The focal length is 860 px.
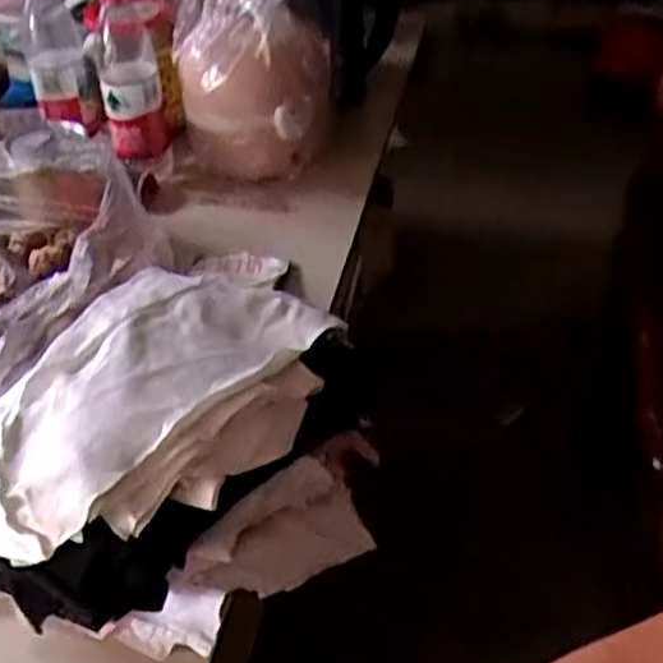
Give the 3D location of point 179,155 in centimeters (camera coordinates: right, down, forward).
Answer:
(-17.4, -20.2, 97.2)

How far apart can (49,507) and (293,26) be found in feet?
1.832

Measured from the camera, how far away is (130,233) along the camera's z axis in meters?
0.734

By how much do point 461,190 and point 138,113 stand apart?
2.437 feet

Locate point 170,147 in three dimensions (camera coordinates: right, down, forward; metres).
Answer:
(-0.179, -0.204, 0.944)

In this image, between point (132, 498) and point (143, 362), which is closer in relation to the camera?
point (132, 498)

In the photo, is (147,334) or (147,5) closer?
(147,334)

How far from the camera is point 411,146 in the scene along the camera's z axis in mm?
1599

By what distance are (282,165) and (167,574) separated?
505 millimetres

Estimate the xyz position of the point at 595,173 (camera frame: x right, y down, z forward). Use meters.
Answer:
(0.421, -0.253, 1.384)

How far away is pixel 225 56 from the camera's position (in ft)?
2.746

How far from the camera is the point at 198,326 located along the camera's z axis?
575 mm

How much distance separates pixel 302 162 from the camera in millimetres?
893

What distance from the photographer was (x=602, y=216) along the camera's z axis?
4.823ft

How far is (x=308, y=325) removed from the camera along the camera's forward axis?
1.929 feet

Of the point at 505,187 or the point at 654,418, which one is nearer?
the point at 654,418

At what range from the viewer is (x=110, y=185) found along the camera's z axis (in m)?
0.713

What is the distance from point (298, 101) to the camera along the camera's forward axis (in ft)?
2.851

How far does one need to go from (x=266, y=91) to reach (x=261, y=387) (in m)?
0.404

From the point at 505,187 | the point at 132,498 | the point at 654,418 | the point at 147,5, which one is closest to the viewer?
the point at 132,498

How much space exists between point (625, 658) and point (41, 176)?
0.637 m

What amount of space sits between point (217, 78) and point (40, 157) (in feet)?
0.626

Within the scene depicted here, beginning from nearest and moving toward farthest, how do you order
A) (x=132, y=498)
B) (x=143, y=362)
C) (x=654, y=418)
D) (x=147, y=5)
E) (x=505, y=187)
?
(x=132, y=498) < (x=143, y=362) < (x=654, y=418) < (x=147, y=5) < (x=505, y=187)
